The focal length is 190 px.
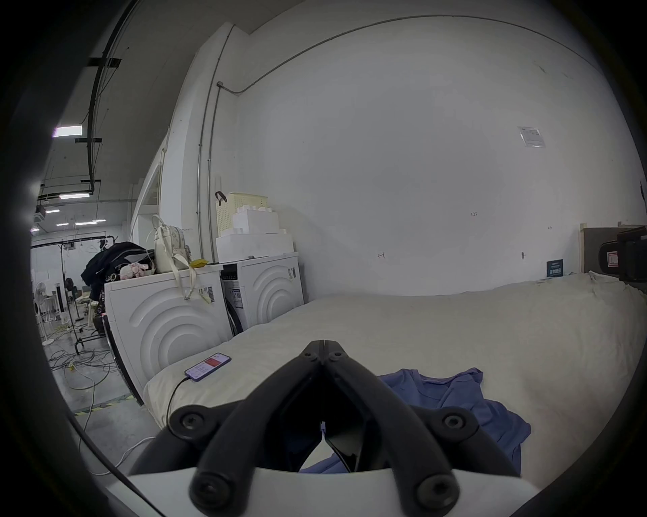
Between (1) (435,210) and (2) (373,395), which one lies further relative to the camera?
(1) (435,210)

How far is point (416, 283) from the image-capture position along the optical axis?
1.144m

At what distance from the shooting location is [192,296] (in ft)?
2.248

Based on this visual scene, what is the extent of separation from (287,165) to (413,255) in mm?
1264

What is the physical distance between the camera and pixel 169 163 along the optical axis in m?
1.389

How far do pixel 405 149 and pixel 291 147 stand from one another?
0.977 meters

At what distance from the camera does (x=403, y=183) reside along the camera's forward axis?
1114mm

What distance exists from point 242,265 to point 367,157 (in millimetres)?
1084

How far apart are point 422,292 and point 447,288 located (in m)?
0.169

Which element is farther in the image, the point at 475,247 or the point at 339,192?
the point at 339,192

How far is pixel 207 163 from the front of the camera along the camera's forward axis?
5.198 ft

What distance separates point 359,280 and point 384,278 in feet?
0.622

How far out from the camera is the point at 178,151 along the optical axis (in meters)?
1.351

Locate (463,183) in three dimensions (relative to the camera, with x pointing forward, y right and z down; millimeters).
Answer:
(925, 865, -469)

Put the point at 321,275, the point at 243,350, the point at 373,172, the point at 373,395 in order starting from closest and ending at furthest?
1. the point at 373,395
2. the point at 243,350
3. the point at 373,172
4. the point at 321,275

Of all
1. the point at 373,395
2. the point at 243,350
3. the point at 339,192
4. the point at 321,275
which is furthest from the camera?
the point at 321,275

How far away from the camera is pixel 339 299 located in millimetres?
1214

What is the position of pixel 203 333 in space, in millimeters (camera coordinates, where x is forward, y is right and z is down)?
(704, -539, 334)

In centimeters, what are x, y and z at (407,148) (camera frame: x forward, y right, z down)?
(106.2, 55.7, -73.8)

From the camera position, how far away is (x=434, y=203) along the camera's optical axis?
3.399 feet

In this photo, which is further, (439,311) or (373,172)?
(373,172)

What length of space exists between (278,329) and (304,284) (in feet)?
2.603

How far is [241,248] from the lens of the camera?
1.020 meters
